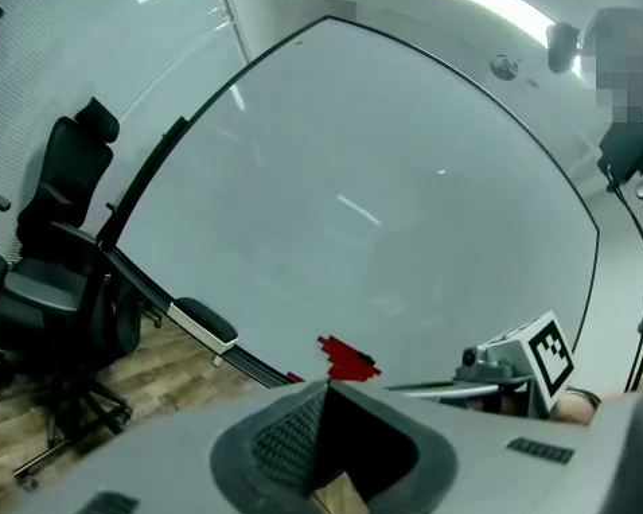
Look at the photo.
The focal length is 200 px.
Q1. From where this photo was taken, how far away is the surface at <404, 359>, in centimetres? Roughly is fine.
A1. 29

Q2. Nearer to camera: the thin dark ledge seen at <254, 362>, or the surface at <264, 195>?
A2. thin dark ledge seen at <254, 362>

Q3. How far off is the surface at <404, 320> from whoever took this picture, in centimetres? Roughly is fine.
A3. 30

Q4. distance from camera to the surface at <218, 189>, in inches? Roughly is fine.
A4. 13

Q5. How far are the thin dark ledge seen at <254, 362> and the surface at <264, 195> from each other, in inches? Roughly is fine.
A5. 10

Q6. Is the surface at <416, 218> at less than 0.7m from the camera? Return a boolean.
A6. true

